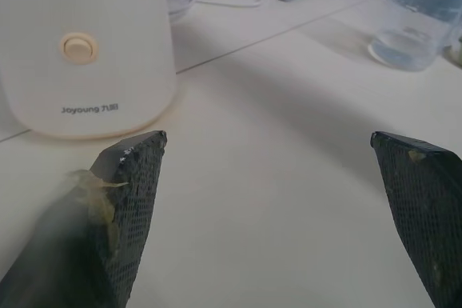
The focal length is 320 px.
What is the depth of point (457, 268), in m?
0.06
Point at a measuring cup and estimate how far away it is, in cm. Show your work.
Location: (424, 20)
Opposite edges: (387, 5), (455, 30)
Apparent size = √((455 - 387)² + (30 - 5)²) = 72 px
Actual size ≈ 8.4 cm
Distance from the camera = focal length × actual size / apparent size = 320 × 8.4 / 72 = 37.3 cm
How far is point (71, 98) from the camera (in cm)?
22.8
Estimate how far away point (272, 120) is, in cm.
29.4
